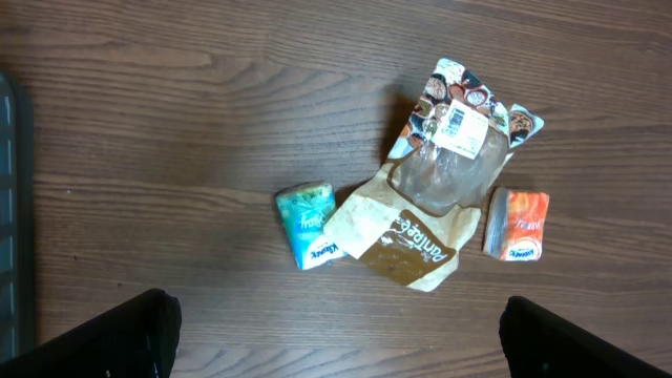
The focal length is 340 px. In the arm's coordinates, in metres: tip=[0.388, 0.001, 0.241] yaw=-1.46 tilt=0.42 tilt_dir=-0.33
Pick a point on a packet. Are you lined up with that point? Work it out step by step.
Packet: at (307, 203)
Spot straight below the gripper: (291, 209)
Error right in the picture ≈ 0.014 m
Error up in the picture ≈ 0.007 m
Picture right, in the arm's axes = (cos(yaw), sin(yaw)) = (cos(-1.46), sin(-1.46)) = (0.111, -0.994)
Picture up, in the arm's axes = (-sin(yaw), cos(yaw)) = (0.994, 0.111)
Move = error right · picture right + error up · picture up = 0.014 · (0.111, -0.994) + 0.007 · (0.994, 0.111) = (0.009, -0.013) m
Target = tip + move = (0.388, 0.001) + (0.009, -0.013) = (0.397, -0.012) m
Length of the move = √(0.009² + (-0.013)²) = 0.016 m
Lined up (within 0.02 m)? 0.016 < 0.02, so yes
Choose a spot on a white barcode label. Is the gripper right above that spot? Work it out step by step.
White barcode label: at (463, 126)
Spot straight below the gripper: (291, 209)
Error right in the picture ≈ 0.144 m
Error up in the picture ≈ 0.075 m
Picture right, in the arm's axes = (cos(yaw), sin(yaw)) = (cos(-1.46), sin(-1.46)) = (0.111, -0.994)
Picture up, in the arm's axes = (-sin(yaw), cos(yaw)) = (0.994, 0.111)
Move = error right · picture right + error up · picture up = 0.144 · (0.111, -0.994) + 0.075 · (0.994, 0.111) = (0.091, -0.135) m
Target = tip + move = (0.388, 0.001) + (0.091, -0.135) = (0.479, -0.134) m
Length of the move = √(0.091² + (-0.135)²) = 0.163 m
Lined up (within 0.02 m)? 0.163 ≥ 0.02, so no
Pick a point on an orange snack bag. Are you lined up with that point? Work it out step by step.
Orange snack bag: at (517, 216)
Spot straight below the gripper: (291, 209)
Error right in the picture ≈ 0.230 m
Error up in the picture ≈ -0.011 m
Picture right, in the arm's axes = (cos(yaw), sin(yaw)) = (cos(-1.46), sin(-1.46)) = (0.111, -0.994)
Picture up, in the arm's axes = (-sin(yaw), cos(yaw)) = (0.994, 0.111)
Move = error right · picture right + error up · picture up = 0.230 · (0.111, -0.994) + (-0.011) · (0.994, 0.111) = (0.015, -0.230) m
Target = tip + move = (0.388, 0.001) + (0.015, -0.230) = (0.403, -0.229) m
Length of the move = √(0.015² + (-0.230)²) = 0.230 m
Lined up (within 0.02 m)? 0.230 ≥ 0.02, so no
